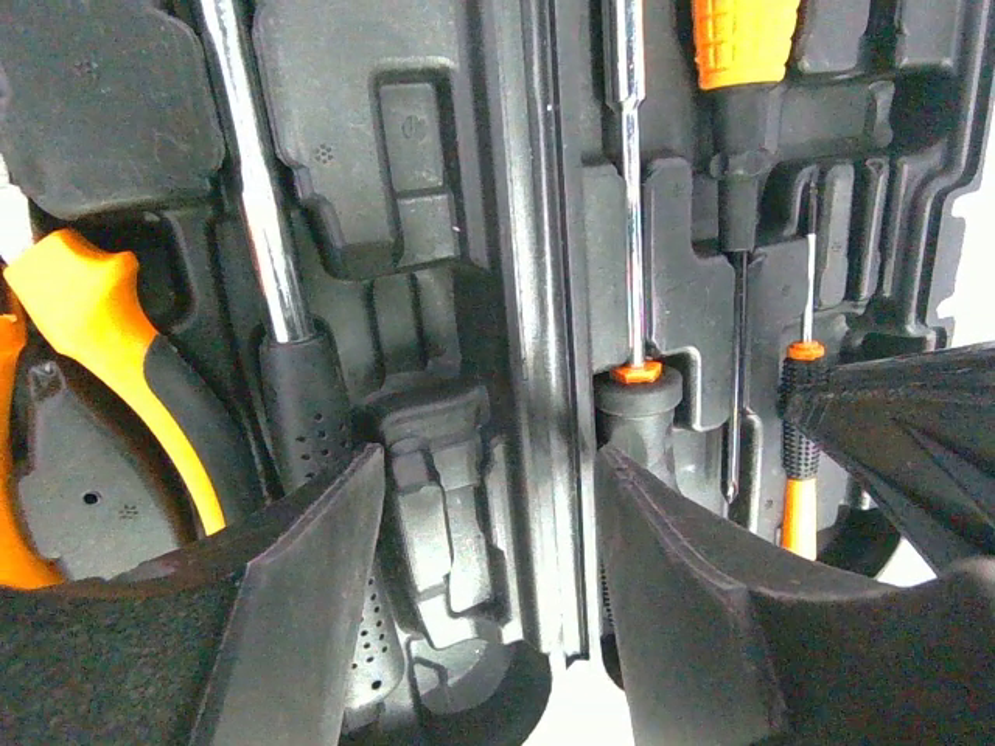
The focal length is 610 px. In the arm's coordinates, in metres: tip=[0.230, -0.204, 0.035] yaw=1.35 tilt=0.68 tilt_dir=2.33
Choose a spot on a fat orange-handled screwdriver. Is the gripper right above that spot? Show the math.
Fat orange-handled screwdriver: pixel (740, 34)
Where the gripper would land: (479, 451)
Gap right in the image: about 0.068 m
Gap up in the image: about 0.099 m
Image right, in the arm's axes = (cos(yaw), sin(yaw)) = (cos(1.35), sin(1.35)) = (0.219, 0.976)
Image up, in the arm's axes = (-sin(yaw), cos(yaw)) = (-0.976, 0.219)
Move = gap right * image right + gap up * image up = 0.068 * (0.219, 0.976) + 0.099 * (-0.976, 0.219) = (-0.082, 0.088) m
Target = tip + move = (0.230, -0.204) + (-0.082, 0.088) = (0.148, -0.116) m
Distance to move = sqrt((-0.082)^2 + 0.088^2) = 0.120 m
Lined up (within 0.02 m)? 0.120 >= 0.02, so no
